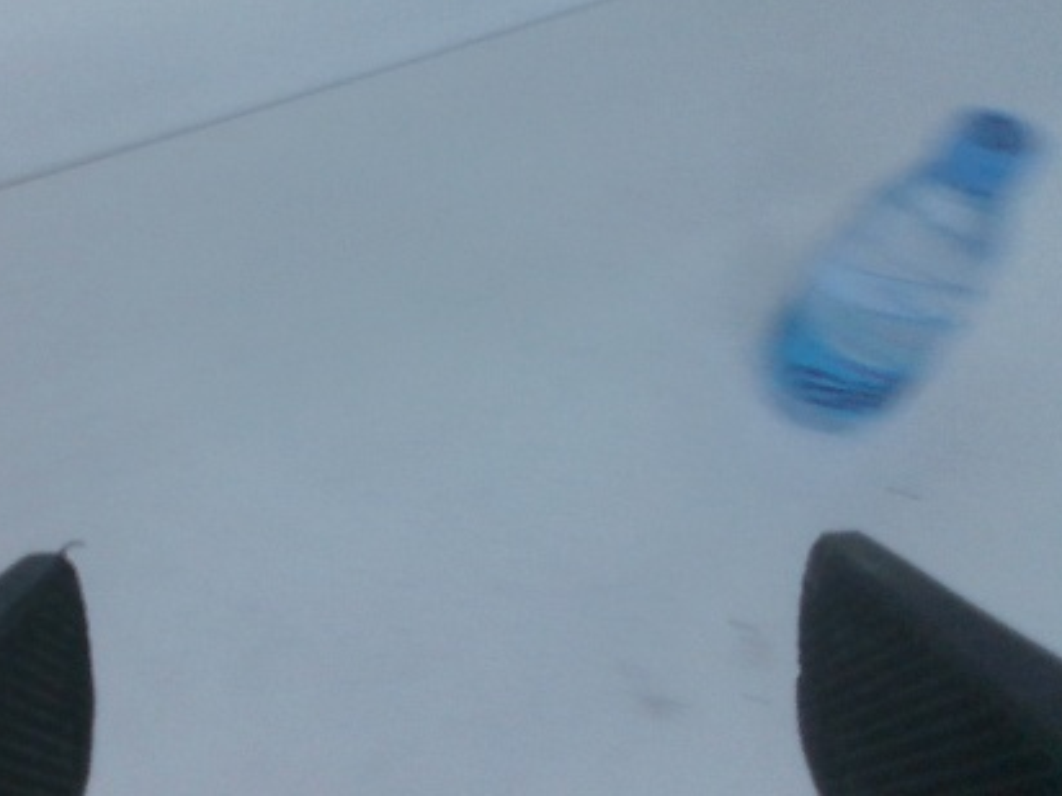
Operator: Figure out the length of the bottle @ 893,284. Tell me briefly.
Robot: About 16.0 cm, I think.
Operator: I'm about to grab the bottle @ 893,284. How wide is it? Tell me briefly.
Robot: About 5.9 cm.
Operator: How far does the camera sit from the bottle @ 893,284? Tell me briefly.
Robot: Somewhere near 45.0 cm.
